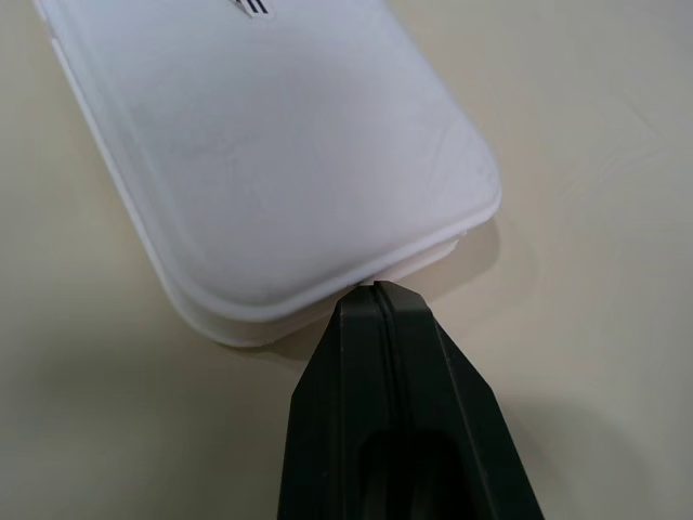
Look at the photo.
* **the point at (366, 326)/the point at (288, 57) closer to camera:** The point at (366, 326)
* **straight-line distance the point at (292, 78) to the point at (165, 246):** 5.0 cm
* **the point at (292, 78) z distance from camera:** 10.0 cm
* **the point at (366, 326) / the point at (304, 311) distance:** 1.8 cm
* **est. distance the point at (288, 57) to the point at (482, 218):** 6.0 cm
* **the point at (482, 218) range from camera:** 9.7 cm
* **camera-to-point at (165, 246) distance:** 8.1 cm
